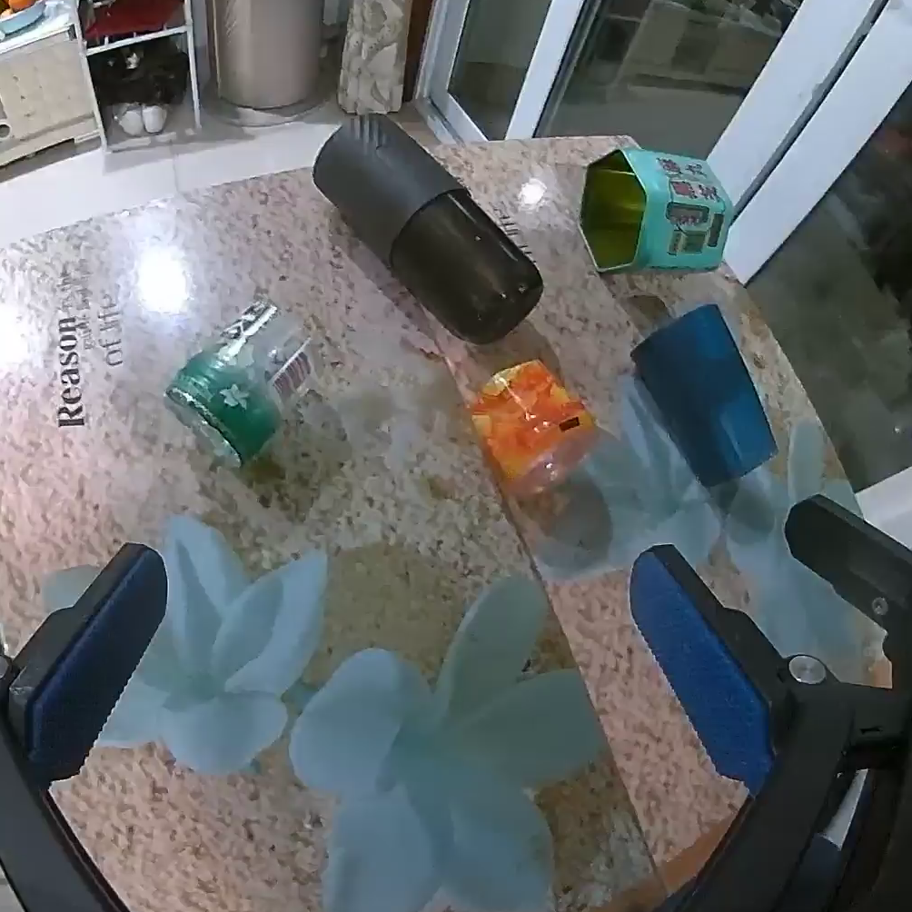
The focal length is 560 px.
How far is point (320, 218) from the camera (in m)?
0.414
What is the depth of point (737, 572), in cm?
33.3
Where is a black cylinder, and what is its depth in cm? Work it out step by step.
Pixel: (391, 190)
Edges: (387, 265), (466, 190)
Span in the image = √((466 − 387)² + (265 − 190)²) = 109 px
Physical span ≈ 7.2 cm
Distance = focal length × physical span / span in the image = 560 × 7.2 / 109 = 37.0 cm
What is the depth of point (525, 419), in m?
0.295
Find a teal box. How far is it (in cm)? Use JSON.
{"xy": [654, 211], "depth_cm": 35.4}
